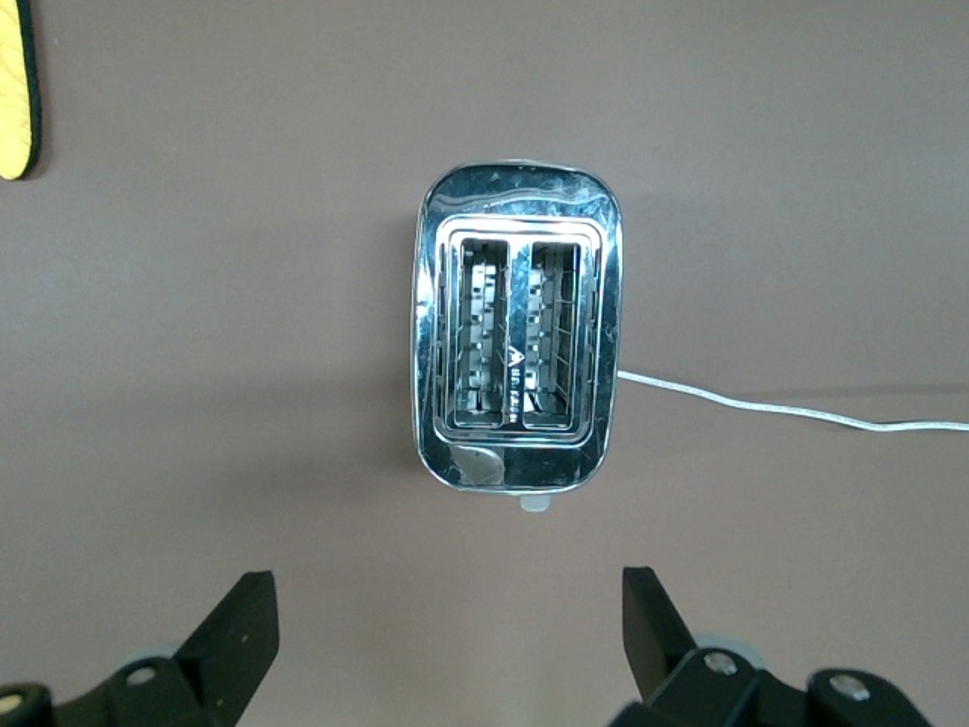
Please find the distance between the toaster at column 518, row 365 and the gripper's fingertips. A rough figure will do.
29 centimeters.
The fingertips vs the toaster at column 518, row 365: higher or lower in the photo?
Lower.
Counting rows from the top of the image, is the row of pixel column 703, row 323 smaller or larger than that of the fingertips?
Smaller.
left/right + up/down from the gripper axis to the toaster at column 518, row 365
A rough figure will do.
Right by 4 centimeters, up by 3 centimeters.
